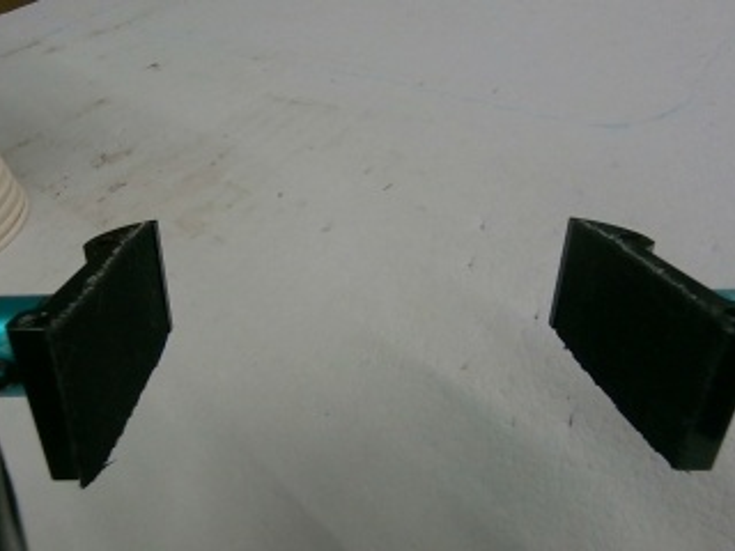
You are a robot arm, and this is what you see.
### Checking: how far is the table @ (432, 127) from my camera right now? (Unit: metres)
About 0.23 metres

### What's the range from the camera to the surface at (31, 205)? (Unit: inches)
About 9 inches

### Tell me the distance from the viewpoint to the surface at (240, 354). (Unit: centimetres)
About 15 centimetres

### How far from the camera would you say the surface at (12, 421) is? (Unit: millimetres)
About 137 millimetres

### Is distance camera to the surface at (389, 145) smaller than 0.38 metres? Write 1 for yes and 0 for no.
1

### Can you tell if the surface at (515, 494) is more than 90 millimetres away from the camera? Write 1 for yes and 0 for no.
1

